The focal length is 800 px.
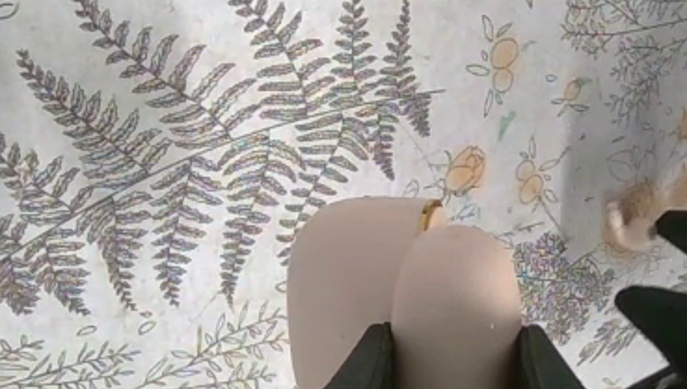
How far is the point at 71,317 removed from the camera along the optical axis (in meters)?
0.23

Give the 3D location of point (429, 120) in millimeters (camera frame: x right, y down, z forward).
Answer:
(30, -25, 274)

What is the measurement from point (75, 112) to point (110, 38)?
20mm

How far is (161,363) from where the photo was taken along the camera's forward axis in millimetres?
251

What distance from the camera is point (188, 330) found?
25.2 centimetres

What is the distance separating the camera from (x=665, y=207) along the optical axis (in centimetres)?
37.5

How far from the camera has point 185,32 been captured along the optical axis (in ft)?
0.72

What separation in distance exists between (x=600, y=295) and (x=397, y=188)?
5.83 inches

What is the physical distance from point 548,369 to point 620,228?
0.27 meters

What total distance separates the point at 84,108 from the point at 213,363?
3.63 inches

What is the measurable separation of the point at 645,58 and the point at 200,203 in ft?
0.65

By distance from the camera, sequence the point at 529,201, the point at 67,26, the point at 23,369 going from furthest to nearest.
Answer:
1. the point at 529,201
2. the point at 23,369
3. the point at 67,26

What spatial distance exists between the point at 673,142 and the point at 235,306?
0.22m

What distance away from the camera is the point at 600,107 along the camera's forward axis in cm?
32.0

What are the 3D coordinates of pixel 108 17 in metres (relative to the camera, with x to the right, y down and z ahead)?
(-0.056, -0.043, 0.208)

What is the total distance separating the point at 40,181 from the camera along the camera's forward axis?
0.699 ft

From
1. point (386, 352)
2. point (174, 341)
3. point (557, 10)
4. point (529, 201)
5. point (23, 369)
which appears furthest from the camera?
point (529, 201)

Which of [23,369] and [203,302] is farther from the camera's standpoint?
[203,302]

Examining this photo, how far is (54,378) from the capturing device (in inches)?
9.24

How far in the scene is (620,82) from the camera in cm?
32.3

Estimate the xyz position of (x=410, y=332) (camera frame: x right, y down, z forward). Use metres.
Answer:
(0.011, 0.023, 0.132)

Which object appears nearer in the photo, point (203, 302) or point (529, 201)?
point (203, 302)

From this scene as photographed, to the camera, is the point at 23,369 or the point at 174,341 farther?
the point at 174,341
